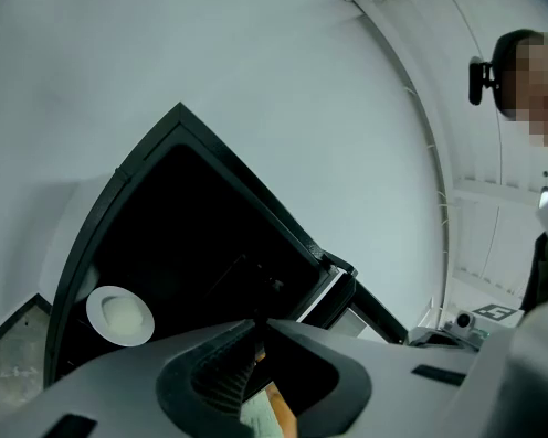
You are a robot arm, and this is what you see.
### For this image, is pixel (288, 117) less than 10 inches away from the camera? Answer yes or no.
no

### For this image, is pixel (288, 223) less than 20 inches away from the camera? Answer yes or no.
yes

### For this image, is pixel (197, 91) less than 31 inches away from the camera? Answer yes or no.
yes

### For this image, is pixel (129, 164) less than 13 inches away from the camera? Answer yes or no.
yes

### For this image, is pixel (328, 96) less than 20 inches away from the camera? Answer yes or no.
no

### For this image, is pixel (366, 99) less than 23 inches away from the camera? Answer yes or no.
no

